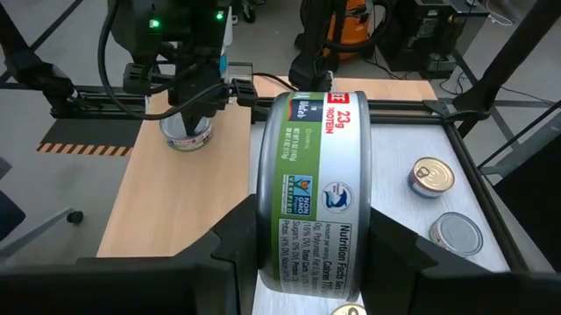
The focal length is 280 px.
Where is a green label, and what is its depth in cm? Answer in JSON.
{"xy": [296, 164], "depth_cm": 8.4}
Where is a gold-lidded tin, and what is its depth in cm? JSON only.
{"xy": [431, 178], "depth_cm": 59.7}
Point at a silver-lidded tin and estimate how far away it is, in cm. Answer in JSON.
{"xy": [454, 232], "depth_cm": 53.5}
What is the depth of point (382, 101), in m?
0.784
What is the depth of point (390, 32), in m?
2.212
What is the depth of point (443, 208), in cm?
60.5
